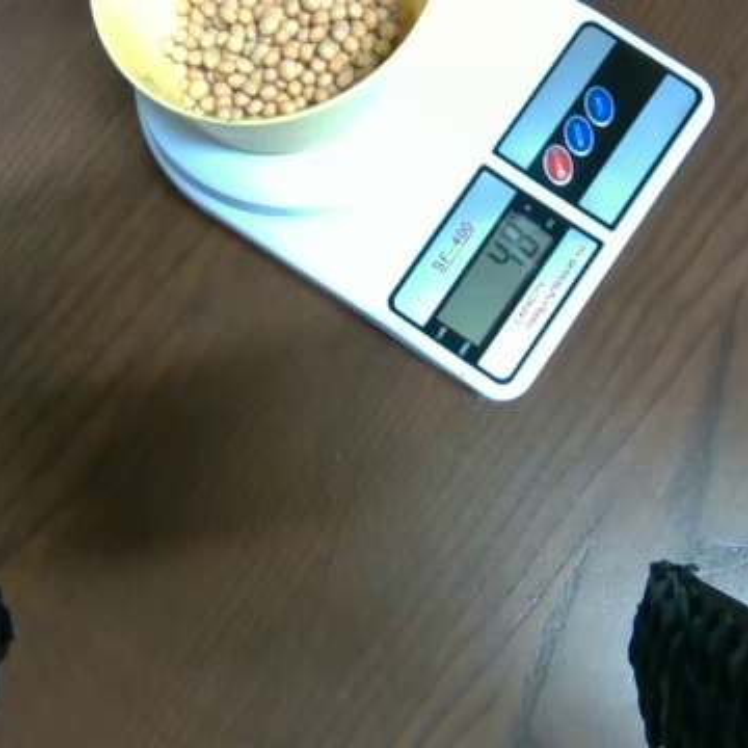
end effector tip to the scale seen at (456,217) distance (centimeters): 19.5
